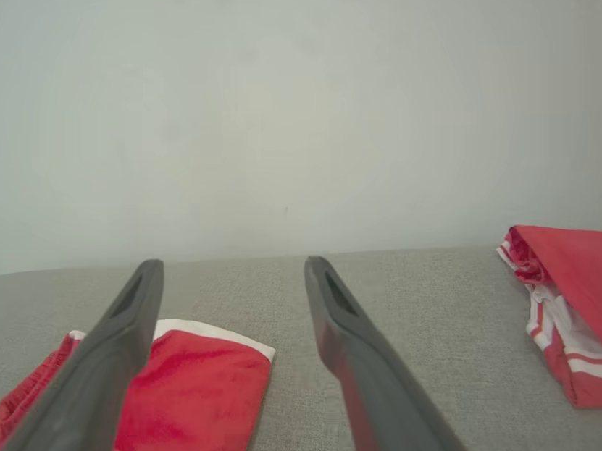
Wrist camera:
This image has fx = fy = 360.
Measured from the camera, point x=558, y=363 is 24.0 cm away.
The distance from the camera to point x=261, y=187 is 57.7 cm.
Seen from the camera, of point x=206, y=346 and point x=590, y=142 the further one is point x=590, y=142.
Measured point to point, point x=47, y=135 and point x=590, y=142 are 80.5 cm apart.
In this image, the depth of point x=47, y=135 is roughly 58.3 cm.
